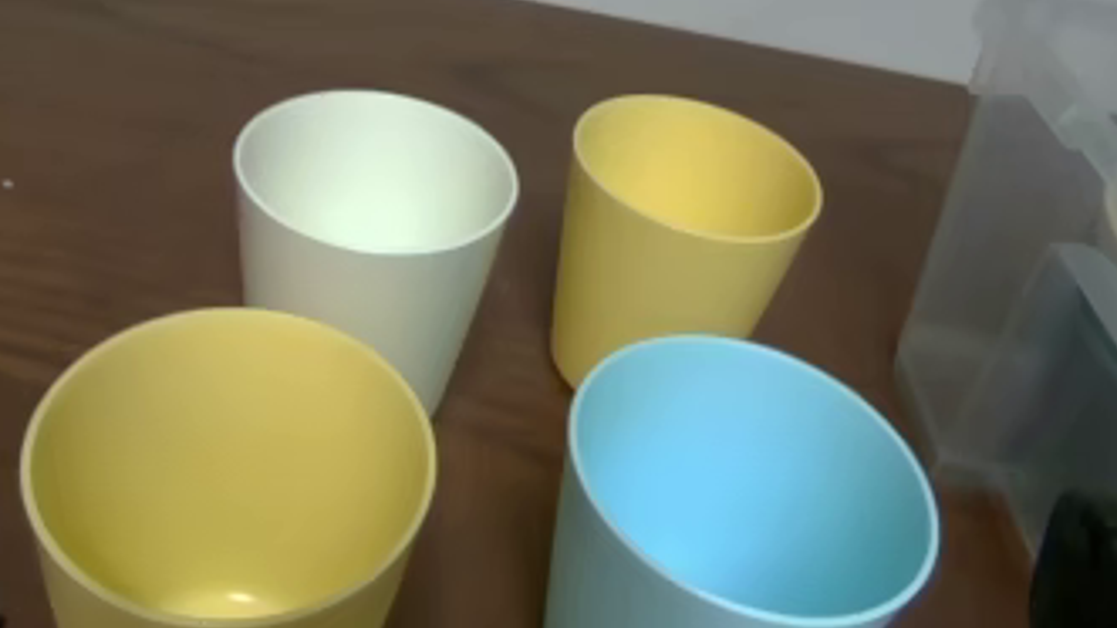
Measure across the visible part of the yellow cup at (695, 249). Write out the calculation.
Real span ≈ 6.4 cm
Opposite edges: (565, 233), (790, 261)
Span in the image = sqrt((790 - 565)^2 + (261 - 233)^2) = 227 px
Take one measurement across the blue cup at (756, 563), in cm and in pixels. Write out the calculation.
Real span ≈ 7.4 cm
Opposite edges: (554, 540), (923, 583)
Span in the image = sqrt((923 - 554)^2 + (583 - 540)^2) = 371 px
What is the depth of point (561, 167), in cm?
47.0
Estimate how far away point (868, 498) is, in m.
0.245
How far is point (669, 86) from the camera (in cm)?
55.1
